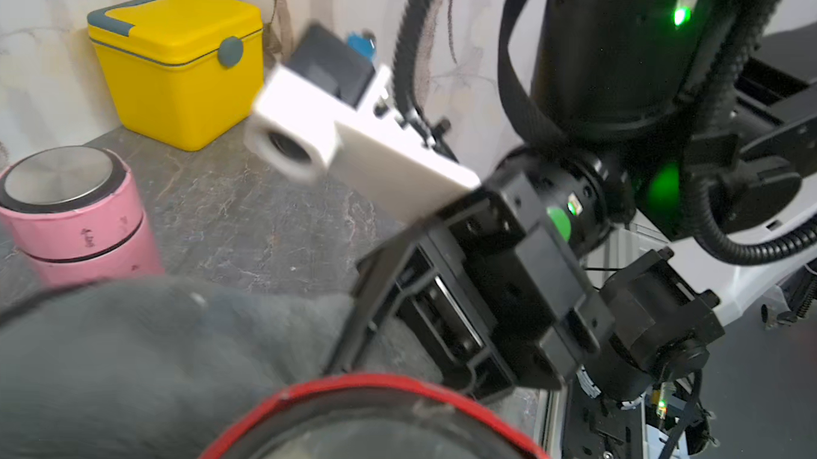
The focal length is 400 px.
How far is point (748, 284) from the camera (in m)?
0.296
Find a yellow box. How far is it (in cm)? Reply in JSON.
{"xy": [176, 41], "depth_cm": 53.2}
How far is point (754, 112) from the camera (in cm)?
18.5
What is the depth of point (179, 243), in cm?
49.5
